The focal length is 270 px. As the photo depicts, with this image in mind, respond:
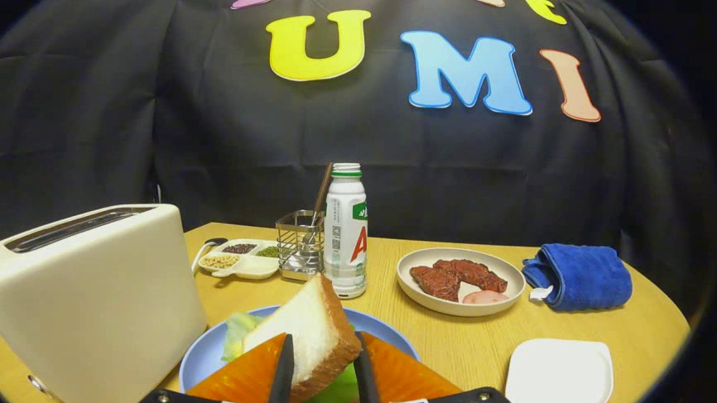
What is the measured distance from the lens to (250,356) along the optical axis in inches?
3.79

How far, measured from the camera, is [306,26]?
64.8cm

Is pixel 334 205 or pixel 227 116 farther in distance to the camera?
pixel 227 116

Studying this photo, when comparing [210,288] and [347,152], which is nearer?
[210,288]

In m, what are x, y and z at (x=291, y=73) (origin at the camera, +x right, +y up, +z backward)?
(-0.182, 0.437, -0.679)

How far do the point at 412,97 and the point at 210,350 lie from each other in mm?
736

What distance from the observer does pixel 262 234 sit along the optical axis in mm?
677

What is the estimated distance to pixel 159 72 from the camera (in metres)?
0.67

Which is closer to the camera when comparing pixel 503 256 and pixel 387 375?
pixel 387 375

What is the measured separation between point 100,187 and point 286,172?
2.004ft

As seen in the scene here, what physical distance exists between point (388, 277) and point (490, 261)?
199 mm

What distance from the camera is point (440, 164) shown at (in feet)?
2.24

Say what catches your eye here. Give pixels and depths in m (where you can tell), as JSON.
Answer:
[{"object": "wire holder", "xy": [300, 244]}, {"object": "blue plate", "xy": [198, 367], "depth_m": 0.157}, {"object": "wooden table", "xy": [467, 343], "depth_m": 0.260}, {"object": "white tray", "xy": [558, 381]}, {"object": "leaf", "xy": [238, 332]}, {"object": "white bottle", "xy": [347, 232], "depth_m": 0.361}]

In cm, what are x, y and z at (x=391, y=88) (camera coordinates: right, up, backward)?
(9.7, 35.0, -66.1)

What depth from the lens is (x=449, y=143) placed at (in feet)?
2.20

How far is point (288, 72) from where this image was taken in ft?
2.23

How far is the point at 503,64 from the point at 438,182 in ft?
1.59

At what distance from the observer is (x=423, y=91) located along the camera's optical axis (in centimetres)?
65.2
